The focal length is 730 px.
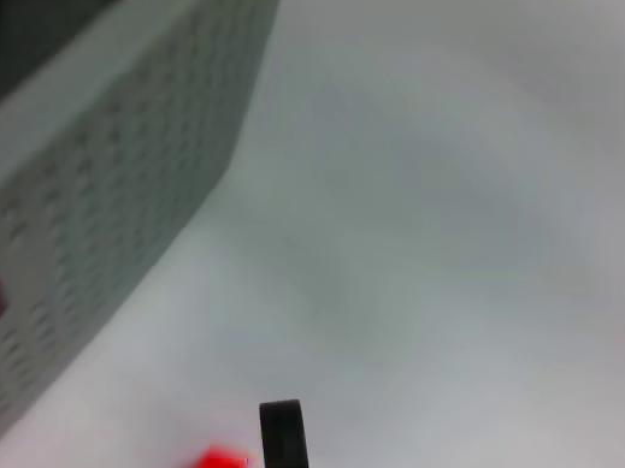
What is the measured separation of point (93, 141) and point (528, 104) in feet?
0.911

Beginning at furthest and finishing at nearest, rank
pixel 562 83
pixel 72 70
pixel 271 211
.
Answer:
pixel 562 83 > pixel 271 211 > pixel 72 70

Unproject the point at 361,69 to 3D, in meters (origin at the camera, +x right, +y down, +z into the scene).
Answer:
(0.025, -0.083, 0.373)

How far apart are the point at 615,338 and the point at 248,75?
0.207 meters

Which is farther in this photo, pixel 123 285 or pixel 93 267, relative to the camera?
pixel 123 285

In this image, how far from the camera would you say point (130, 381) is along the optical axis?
10.71 inches

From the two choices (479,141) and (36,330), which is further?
(479,141)

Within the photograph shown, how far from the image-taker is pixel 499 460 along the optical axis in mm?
299

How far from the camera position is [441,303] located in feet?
1.062

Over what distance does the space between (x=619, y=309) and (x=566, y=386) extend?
0.169 ft

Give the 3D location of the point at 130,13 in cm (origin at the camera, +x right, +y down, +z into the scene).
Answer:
(-3.7, -4.5, 15.1)

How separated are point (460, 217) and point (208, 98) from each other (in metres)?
0.159

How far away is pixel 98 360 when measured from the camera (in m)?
0.272

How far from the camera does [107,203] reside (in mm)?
204

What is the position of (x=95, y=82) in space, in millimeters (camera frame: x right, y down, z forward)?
(-42, -30, 143)

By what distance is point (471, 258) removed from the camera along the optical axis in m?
0.339

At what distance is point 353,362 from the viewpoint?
0.300 meters

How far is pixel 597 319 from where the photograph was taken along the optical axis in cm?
34.3

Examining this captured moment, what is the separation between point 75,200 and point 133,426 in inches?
4.51

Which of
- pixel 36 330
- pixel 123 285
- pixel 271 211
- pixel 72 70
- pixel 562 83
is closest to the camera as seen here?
pixel 72 70

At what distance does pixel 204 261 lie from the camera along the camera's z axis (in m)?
0.302

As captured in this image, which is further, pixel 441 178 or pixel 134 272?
pixel 441 178

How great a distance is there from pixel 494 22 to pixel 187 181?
0.227 meters
